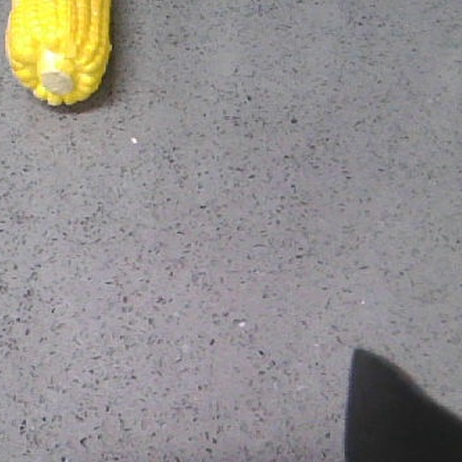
Prompt: Say whether the arm needs to shift left or right to align with the corn. Use a full sentence.
Response: To center on the corn, the arm must translate left.

Prompt: Could you estimate how far the corn is from the camera (cm)? Use a full sentence.
Response: From the viewpoint of this photo, the corn is 30.7 cm away.

Prompt: What vertical jog, in the end effector's frame, puts the fingertips in line with the corn (cm)? Use a full sentence.
Response: The up/down move of the end effector in its own frame that lines it up with the corn is 6.2 cm up.

